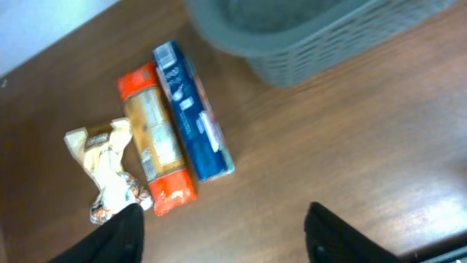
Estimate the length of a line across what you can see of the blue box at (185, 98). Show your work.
Real size: about 26.7 cm
Opposite edges: (163, 43), (217, 175)
Apparent size = sqrt((217 - 163)^2 + (175 - 43)^2) = 143 px
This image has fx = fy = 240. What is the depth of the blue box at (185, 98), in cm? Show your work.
Distance = focal length * real size / apparent size = 240 * 26.7 / 143 = 44.8 cm
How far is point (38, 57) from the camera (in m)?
0.618
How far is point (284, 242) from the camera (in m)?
0.427
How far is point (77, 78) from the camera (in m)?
0.578
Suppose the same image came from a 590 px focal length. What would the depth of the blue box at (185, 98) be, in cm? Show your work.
Distance = focal length * real size / apparent size = 590 * 26.7 / 143 = 110.2 cm
